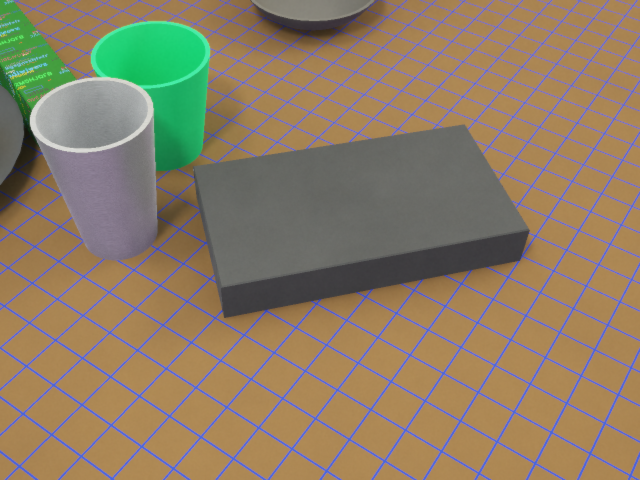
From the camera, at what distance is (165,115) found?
51.6 cm

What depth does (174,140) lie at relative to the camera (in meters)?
0.538

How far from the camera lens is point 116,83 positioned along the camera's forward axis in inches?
18.35

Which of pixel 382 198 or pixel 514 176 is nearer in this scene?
pixel 382 198

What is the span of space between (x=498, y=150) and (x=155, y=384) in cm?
30.7

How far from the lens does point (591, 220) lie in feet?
1.760

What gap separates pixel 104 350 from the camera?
0.454 m

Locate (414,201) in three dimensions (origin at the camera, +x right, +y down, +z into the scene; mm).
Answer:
(61, -25, 501)

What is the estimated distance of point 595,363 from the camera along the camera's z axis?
45.6 cm

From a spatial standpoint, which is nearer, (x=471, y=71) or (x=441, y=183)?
(x=441, y=183)

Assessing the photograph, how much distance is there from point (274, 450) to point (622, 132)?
14.73 inches

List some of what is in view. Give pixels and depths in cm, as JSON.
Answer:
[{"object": "box", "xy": [353, 218], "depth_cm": 49.0}]

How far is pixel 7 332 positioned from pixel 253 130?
234 mm

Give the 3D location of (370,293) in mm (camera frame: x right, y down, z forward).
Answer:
(32, 33, 488)

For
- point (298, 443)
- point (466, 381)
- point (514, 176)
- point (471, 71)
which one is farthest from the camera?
point (471, 71)

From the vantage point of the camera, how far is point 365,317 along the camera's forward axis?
475mm

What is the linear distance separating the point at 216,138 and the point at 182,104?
0.073m

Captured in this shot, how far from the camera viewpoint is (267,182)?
510 mm
